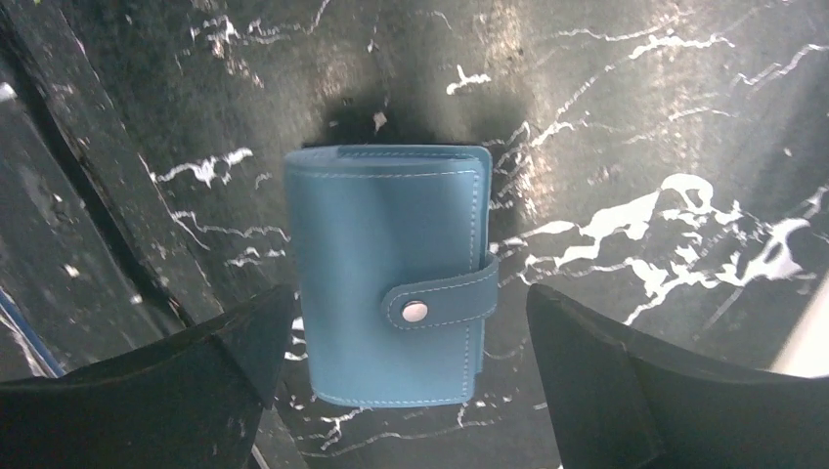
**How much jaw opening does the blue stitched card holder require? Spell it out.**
Seventy-five millimetres

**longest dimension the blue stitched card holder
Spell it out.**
One hundred six millimetres

